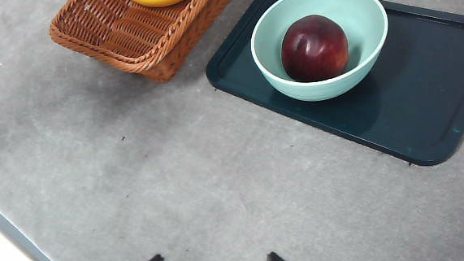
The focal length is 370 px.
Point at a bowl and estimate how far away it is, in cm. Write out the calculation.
Position in the image: (347, 4)
Opposite edges: (265, 77), (379, 1)
Size in pixels = √((379 - 265)² + (77 - 1)²) = 137 px
True size ≈ 12.0 cm
Depth = focal length × true size / size in pixels = 370 × 12.0 / 137 = 32.4 cm
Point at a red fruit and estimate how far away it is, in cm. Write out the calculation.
Position in the image: (314, 48)
Opposite edges: (282, 50), (347, 45)
Size in pixels = √((347 - 282)² + (50 - 45)²) = 65 px
True size ≈ 5.8 cm
Depth = focal length × true size / size in pixels = 370 × 5.8 / 65 = 33.0 cm
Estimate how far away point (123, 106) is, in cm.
45.4
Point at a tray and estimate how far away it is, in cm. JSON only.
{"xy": [406, 111], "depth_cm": 33.5}
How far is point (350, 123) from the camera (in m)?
0.348
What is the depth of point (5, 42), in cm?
59.9
